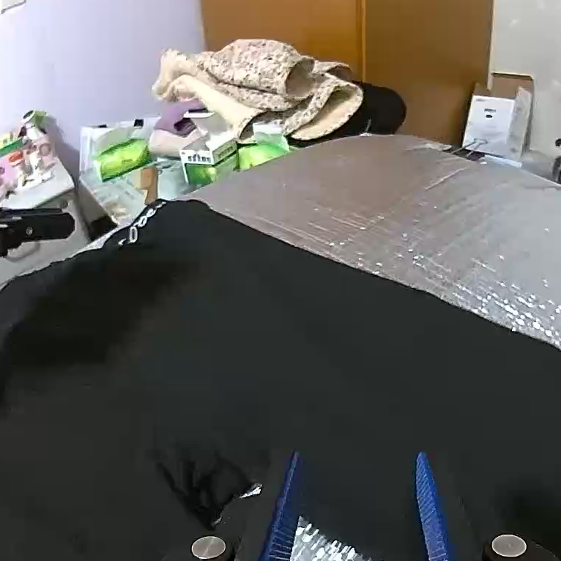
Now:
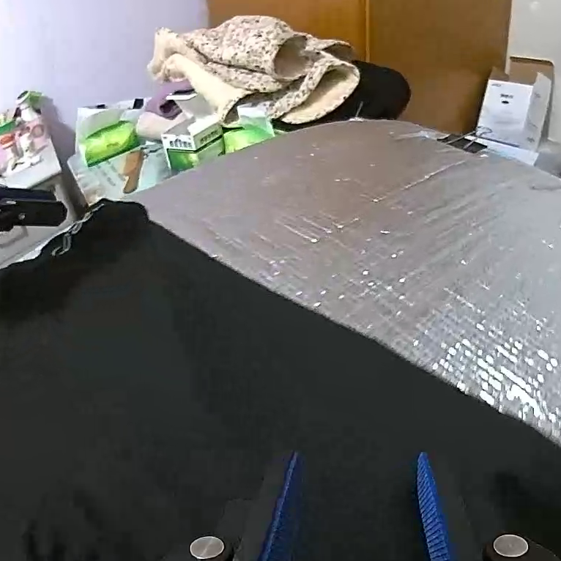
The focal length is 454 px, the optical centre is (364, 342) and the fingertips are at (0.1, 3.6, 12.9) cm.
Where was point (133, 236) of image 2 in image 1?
[193, 231]
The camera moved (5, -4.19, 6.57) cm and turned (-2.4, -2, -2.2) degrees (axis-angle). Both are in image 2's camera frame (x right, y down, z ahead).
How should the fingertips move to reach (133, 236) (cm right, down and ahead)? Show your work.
Same point in image 1: (193, 231)
Lens distortion: too large to triangulate
Estimated depth ~ 29.3 cm
Right of the camera ~ -16.8 cm
Down from the camera ~ -7.7 cm
Offset = (right, down, depth) - fingertips = (-16.8, -7.7, 29.3) - (0.1, 3.6, 12.9) = (-16.9, -11.3, 16.4) cm
Between the fingers? no
